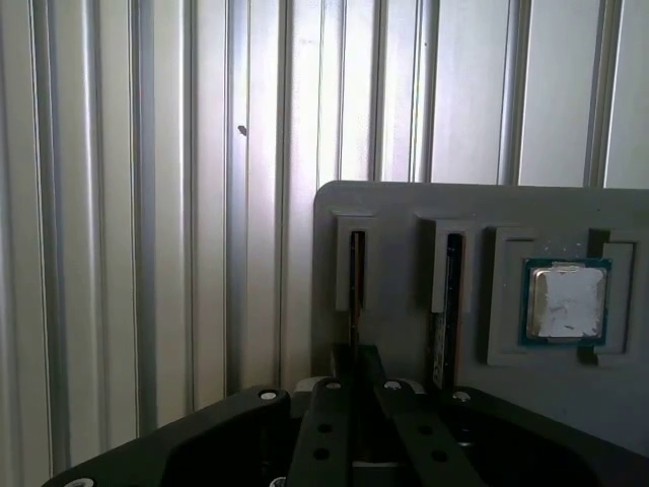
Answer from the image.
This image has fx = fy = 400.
Query: Is pixel (67, 278) in excess of 30 cm from the lens? Yes or no?
Result: No.
Query: How long would a straight line from pixel (208, 239) to pixel (67, 278) be?
Result: About 6.5 cm.
Query: For this image, determine the depth of pixel (310, 137).
Result: About 17.1 cm.
Query: distance camera pixel (208, 239)
Result: About 17.4 cm.
Query: What's the z-distance of pixel (179, 153) from the camera?
Result: About 17.0 cm.
Query: How far away does pixel (459, 160) sit from the point where this was shot?
Result: About 17.3 cm.
Query: Camera-to-pixel (155, 343) range?
Result: About 17.8 cm.
Query: What is the Euclidean distance between pixel (179, 153) and pixel (250, 238)?
Result: About 4.7 cm.
